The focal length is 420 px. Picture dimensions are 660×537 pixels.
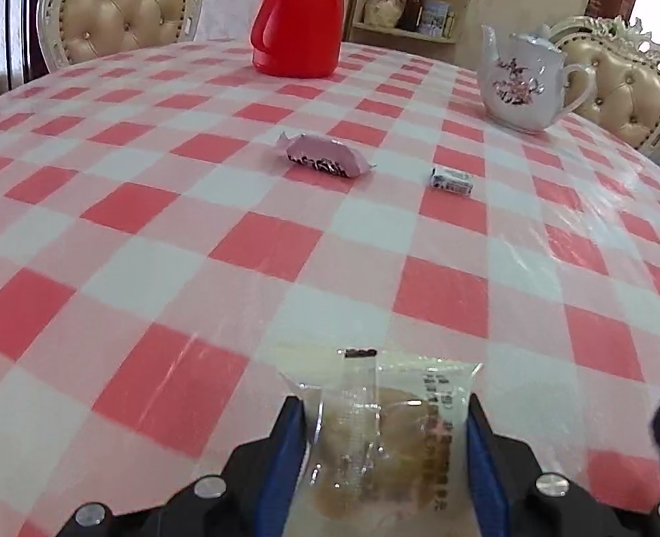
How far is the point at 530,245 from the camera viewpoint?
0.30 m

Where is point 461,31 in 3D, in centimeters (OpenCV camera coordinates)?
(43.2, -85.2, 126.6)

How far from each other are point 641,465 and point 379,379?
6.26 inches

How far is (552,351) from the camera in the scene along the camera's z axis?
0.21 meters

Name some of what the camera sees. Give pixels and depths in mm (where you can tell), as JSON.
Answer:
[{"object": "clear-wrapped pastry packet", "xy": [385, 463]}, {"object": "checked table", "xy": [181, 238], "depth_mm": 251}, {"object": "pink wrapped snack", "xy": [324, 161], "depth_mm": 338}, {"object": "red thermos jug", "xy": [300, 18], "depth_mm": 535}, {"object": "white flowered teapot", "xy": [528, 86], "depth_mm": 501}, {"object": "small blue-and-white candy", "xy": [453, 180], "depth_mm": 344}]

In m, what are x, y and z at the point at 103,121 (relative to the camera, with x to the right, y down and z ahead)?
(-0.257, -0.167, 0.404)

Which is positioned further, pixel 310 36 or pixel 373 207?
pixel 310 36

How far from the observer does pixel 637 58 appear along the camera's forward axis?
966mm

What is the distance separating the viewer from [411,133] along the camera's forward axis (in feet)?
1.50

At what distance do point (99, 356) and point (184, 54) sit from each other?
717 millimetres

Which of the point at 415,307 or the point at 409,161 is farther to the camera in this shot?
the point at 409,161

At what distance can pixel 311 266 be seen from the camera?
0.24m

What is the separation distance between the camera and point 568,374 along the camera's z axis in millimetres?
199

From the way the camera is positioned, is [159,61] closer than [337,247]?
No

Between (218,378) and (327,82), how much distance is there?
532 mm

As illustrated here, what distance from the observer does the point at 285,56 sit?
569 millimetres

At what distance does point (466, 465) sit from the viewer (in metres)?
0.10

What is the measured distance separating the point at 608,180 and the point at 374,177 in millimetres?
362
